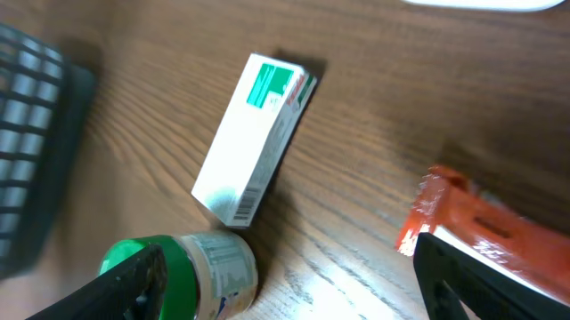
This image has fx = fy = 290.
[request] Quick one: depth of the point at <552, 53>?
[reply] around 13.9 centimeters
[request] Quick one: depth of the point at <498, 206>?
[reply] around 13.1 centimeters
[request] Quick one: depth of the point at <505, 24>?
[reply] around 15.1 centimeters
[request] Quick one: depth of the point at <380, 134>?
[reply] around 17.8 centimeters
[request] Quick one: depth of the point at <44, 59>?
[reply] around 34.5 centimeters
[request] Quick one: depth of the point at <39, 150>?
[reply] around 36.5 centimeters
